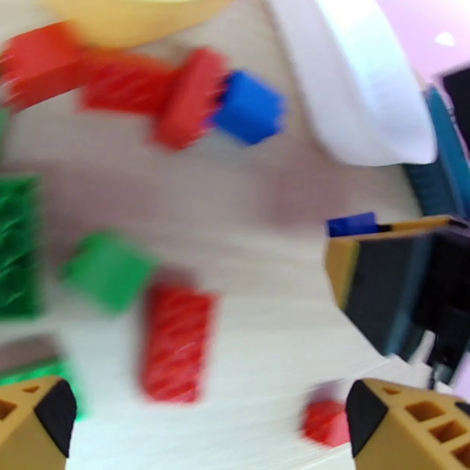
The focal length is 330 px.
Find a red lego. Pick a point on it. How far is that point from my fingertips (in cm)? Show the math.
Where the fingertips would meet: pixel (216, 401), depth: about 9.0 cm
Red lego: pixel (181, 314), depth: about 16.2 cm
Ahead = object depth - fingertip depth = 16.2 - 9.0 = 7.2 cm
Right of the fingertips: about -1.6 cm
Down from the fingertips: about -1.2 cm
Distance = sqrt(ahead^2 + right^2 + down^2) = sqrt(7.2^2 + (-1.6)^2 + (-1.2)^2) = 7.5 cm
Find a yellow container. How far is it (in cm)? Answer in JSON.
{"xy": [105, 23], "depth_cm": 13.9}
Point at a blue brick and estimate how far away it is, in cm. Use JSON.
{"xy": [251, 111], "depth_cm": 18.3}
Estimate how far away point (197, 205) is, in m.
0.194
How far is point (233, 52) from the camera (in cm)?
22.3
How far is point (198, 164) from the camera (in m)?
0.197
